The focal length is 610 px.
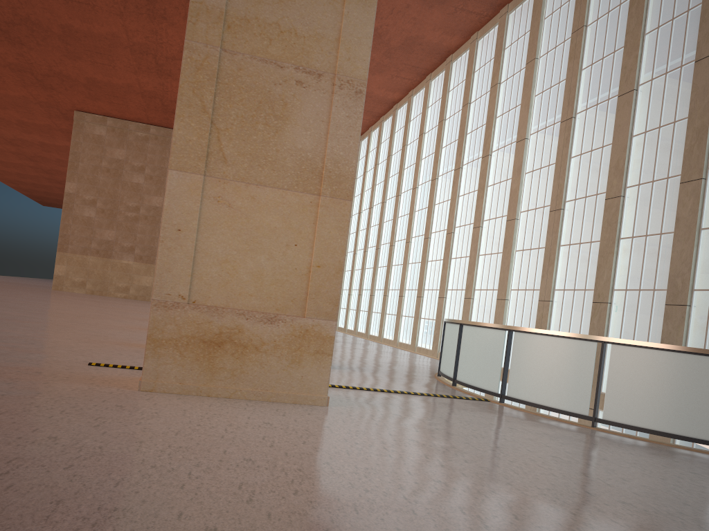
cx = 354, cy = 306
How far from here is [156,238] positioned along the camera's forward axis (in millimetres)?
60911

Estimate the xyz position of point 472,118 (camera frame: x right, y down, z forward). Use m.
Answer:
(6.23, -9.89, 32.36)

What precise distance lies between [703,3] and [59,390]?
63.5ft

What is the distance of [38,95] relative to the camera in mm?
55028

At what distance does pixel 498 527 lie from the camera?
5184mm

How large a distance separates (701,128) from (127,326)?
1997 centimetres

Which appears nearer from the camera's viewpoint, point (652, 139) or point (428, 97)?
point (652, 139)

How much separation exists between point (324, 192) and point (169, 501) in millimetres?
6545

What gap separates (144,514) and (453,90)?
34.6m

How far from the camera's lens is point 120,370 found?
1157 cm

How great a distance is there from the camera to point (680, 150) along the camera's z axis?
1785 centimetres

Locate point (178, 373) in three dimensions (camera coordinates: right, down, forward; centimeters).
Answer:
(-280, 109, 977)

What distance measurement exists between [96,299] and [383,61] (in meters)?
27.9

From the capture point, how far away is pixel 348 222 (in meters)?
10.4

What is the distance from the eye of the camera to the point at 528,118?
86.6 feet

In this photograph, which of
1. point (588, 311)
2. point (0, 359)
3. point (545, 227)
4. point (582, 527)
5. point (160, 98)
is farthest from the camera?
point (160, 98)

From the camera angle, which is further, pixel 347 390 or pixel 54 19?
pixel 54 19

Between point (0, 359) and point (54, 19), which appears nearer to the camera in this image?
point (0, 359)

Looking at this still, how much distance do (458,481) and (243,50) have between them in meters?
7.50

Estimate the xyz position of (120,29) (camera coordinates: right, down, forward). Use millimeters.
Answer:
(-14642, -17332, 38390)

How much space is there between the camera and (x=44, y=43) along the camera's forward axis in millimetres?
42322

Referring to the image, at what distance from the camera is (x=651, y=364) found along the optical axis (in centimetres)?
1113

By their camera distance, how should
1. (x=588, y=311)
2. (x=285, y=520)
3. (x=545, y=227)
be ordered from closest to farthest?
1. (x=285, y=520)
2. (x=588, y=311)
3. (x=545, y=227)
